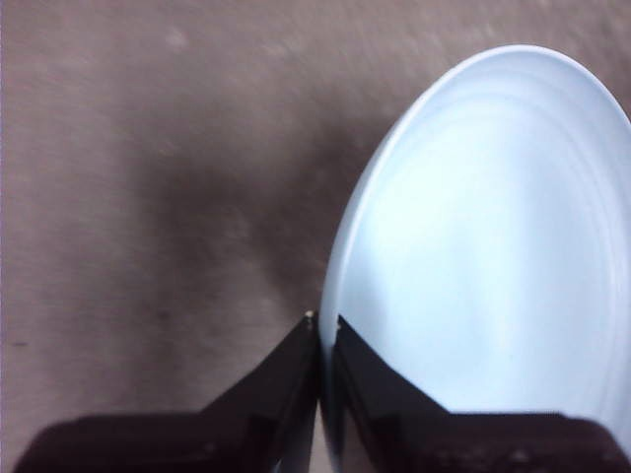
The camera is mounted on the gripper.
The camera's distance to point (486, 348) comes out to 18.8 centimetres.
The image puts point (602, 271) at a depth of 22.1 centimetres.
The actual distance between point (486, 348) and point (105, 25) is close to 33.0 centimetres.
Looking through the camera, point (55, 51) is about 30.9 centimetres away.
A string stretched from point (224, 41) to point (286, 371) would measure 30.7 centimetres.
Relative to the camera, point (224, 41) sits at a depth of 33.8 centimetres.
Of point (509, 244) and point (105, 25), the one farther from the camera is point (105, 25).
